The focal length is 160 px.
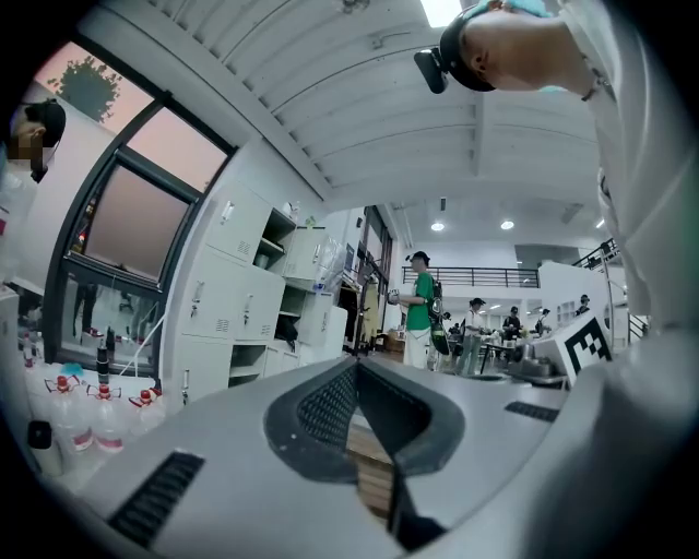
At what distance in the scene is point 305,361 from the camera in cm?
122.5

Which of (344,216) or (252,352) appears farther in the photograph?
(344,216)

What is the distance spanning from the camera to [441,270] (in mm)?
5844

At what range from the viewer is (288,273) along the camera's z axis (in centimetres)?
112.7

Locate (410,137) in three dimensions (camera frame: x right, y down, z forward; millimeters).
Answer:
(586, -1407, 1287)

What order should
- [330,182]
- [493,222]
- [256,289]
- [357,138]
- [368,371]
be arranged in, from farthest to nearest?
[493,222] > [330,182] > [357,138] > [256,289] > [368,371]

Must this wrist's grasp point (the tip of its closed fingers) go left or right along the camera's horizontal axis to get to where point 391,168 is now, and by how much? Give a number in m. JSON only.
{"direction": "right", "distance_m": 0.476}

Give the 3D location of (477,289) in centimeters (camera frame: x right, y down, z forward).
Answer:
(472.8, 43.4, 526.2)

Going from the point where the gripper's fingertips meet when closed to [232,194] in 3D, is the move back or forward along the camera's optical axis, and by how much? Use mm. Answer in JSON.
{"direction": "forward", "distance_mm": 637}

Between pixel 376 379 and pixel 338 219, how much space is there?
269.0 centimetres

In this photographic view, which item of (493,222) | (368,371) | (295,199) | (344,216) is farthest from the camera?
(493,222)

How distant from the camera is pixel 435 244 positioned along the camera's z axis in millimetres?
6074

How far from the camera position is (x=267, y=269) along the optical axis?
1.238 meters

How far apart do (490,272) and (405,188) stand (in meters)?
5.871

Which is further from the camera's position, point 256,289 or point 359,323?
point 359,323

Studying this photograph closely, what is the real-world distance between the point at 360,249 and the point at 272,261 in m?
3.084

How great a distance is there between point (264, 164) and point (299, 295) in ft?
4.461

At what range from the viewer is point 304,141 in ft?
4.879

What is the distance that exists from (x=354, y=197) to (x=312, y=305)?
1528 mm

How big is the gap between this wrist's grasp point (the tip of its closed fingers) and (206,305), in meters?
0.920

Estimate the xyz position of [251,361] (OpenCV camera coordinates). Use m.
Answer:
(-0.726, 0.614, 1.024)

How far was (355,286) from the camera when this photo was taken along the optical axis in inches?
98.09

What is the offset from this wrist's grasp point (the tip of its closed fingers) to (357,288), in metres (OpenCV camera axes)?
(0.094, 0.108, 2.402)

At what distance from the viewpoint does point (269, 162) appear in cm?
138.3

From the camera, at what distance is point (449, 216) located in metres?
4.822

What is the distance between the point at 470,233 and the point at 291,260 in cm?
653.5
